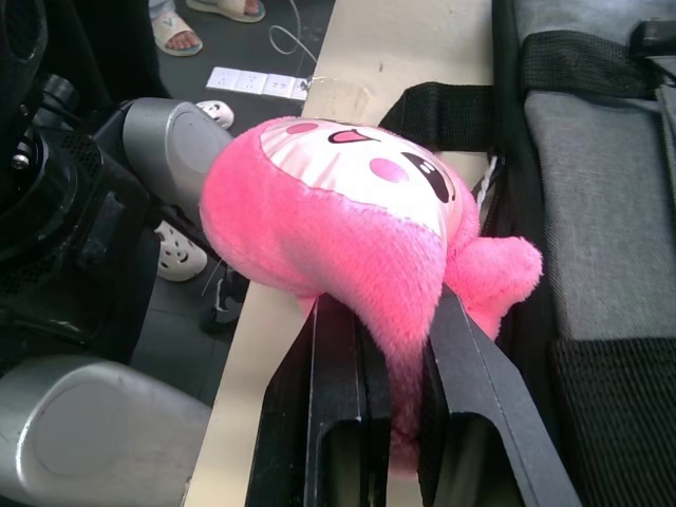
nearest to cam (point (50, 160)|the pink plush toy near (317, 211)) ... the pink plush toy near (317, 211)
point (650, 246) distance from viewpoint ... 13.6 centimetres
closer to camera (point (435, 235) vs point (483, 149)) ... point (435, 235)
d(point (50, 160), the pink plush toy near (317, 211)) ... 23.6 centimetres
point (579, 97) distance to camera ... 16.3 centimetres
point (574, 278) depth ... 12.9 centimetres
point (542, 318) camera range ... 12.3 centimetres
straight-line distance point (650, 246) to point (542, 318) ... 4.9 centimetres
